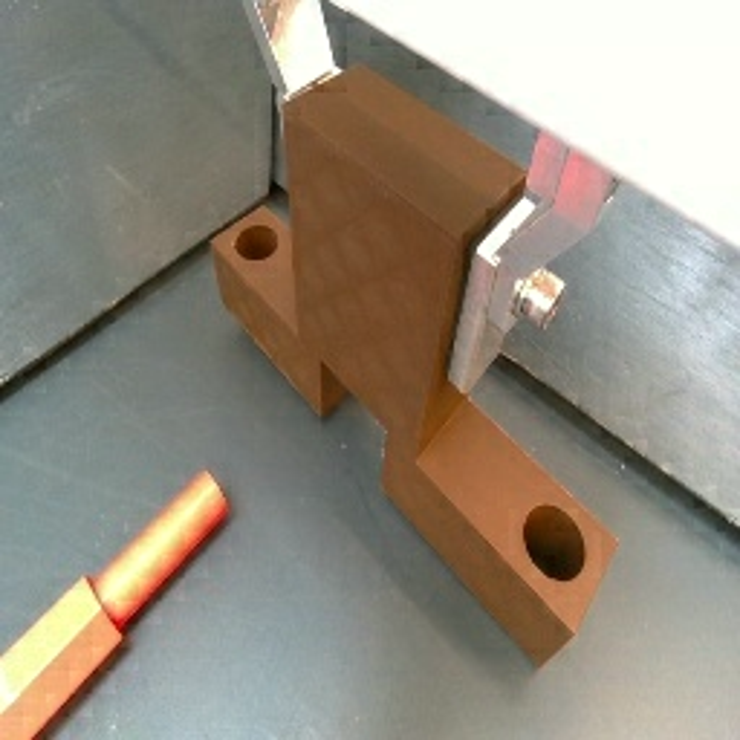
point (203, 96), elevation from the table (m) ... 0.048
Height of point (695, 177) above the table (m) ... 0.132
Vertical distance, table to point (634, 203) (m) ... 0.057
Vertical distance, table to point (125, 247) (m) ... 0.019
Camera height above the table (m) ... 0.162
